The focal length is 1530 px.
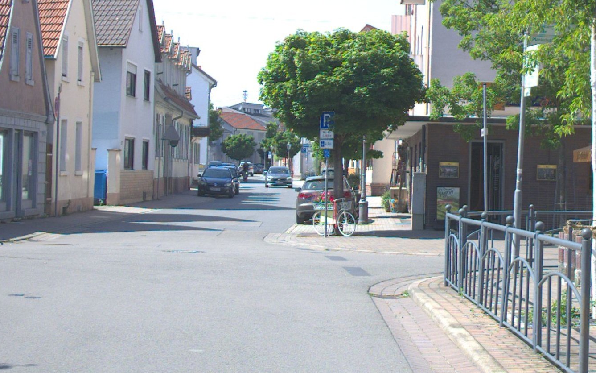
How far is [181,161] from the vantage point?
247ft

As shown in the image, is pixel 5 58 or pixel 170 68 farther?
pixel 170 68

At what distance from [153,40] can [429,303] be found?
44011mm

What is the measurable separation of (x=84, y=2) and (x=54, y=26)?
3.66 metres

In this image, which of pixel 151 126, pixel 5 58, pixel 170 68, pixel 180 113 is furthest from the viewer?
pixel 180 113

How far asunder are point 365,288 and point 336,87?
641 inches

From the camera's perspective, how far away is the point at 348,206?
37326 millimetres

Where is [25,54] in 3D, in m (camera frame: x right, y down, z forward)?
(-6.92, -3.33, 38.92)

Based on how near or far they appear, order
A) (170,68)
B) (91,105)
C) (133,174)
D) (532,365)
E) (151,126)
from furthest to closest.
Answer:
1. (170,68)
2. (151,126)
3. (133,174)
4. (91,105)
5. (532,365)

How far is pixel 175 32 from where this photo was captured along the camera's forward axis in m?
68.0

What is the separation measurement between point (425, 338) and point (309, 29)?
24460mm

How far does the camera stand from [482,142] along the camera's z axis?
39265mm

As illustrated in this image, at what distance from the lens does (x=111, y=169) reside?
55971mm

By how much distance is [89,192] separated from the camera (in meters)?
47.9

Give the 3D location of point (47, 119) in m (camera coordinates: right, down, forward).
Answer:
(-6.81, -1.82, 41.76)

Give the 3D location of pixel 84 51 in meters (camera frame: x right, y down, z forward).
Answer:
(-6.47, -4.07, 46.43)

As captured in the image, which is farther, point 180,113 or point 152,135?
point 180,113

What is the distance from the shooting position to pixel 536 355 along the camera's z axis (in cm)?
1182

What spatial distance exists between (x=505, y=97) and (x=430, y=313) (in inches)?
657

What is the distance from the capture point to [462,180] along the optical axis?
129 feet

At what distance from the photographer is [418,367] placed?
37.6 feet

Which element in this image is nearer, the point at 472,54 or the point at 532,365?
the point at 532,365

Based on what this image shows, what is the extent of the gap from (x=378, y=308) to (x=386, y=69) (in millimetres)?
19435
